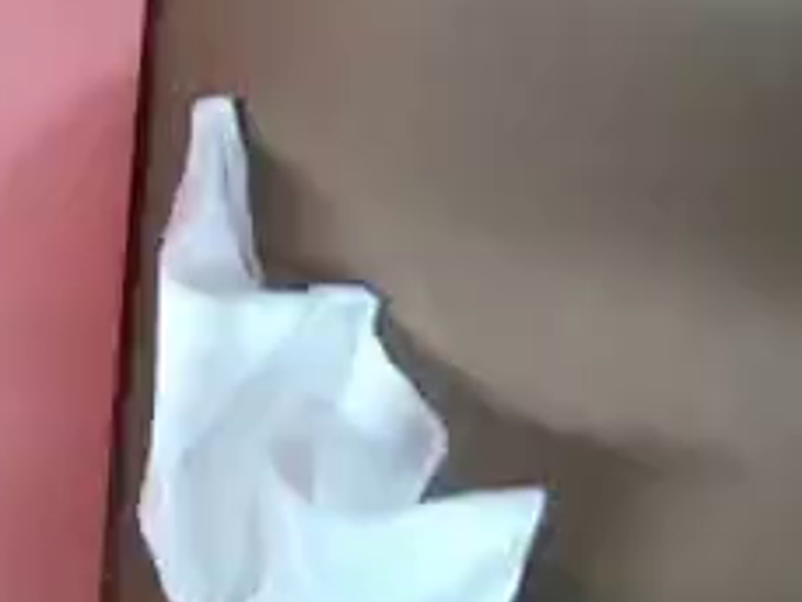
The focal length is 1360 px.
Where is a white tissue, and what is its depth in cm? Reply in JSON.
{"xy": [302, 551], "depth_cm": 13.7}
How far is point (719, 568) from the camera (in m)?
0.15
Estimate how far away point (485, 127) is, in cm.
15.2
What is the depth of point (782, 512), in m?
0.14
